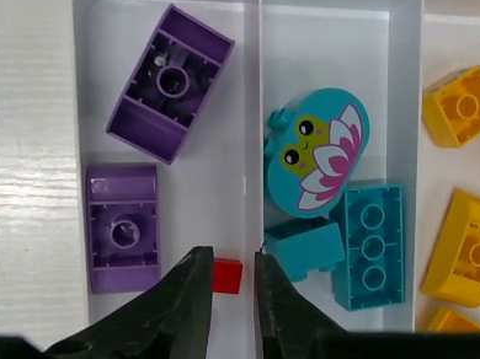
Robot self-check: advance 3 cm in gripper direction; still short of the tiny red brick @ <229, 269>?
Yes
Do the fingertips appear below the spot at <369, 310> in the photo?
No
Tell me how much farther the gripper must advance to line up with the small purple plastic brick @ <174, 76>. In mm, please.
About 90 mm
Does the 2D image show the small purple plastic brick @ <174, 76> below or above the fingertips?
Above
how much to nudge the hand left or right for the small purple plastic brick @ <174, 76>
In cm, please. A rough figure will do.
Left by 3 cm
